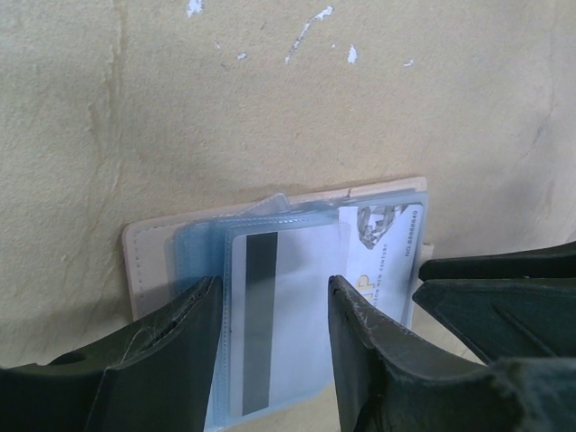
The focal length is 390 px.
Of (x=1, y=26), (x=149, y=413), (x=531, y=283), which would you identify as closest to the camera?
(x=149, y=413)

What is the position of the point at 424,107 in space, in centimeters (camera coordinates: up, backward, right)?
(5.7, -20.2, 7.1)

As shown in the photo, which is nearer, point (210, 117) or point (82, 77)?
point (82, 77)

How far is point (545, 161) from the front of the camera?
0.962 feet

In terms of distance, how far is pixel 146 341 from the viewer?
0.082 m

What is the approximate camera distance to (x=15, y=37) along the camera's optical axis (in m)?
0.106

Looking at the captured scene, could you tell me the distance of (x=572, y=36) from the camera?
0.266m

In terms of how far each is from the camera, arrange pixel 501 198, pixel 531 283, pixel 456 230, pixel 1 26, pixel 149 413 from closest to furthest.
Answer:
pixel 149 413 < pixel 1 26 < pixel 531 283 < pixel 456 230 < pixel 501 198

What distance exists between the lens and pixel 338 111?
0.564ft

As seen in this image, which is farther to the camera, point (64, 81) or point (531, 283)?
point (531, 283)

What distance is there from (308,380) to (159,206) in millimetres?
112

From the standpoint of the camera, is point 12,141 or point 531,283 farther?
point 531,283

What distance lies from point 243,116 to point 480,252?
8.26 inches

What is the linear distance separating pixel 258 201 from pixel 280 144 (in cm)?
2.5

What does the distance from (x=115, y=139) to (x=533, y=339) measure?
0.617 feet

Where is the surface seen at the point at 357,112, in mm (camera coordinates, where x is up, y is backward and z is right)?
(47, -178, 32)

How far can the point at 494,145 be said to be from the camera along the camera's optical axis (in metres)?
0.247

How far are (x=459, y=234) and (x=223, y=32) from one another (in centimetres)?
19.5

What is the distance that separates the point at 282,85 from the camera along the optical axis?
153mm

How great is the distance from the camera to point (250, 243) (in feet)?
0.498

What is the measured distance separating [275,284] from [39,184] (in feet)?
0.302

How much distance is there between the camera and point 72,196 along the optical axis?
12.4 centimetres

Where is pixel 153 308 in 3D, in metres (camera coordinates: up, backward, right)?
(-0.035, -0.149, -0.051)
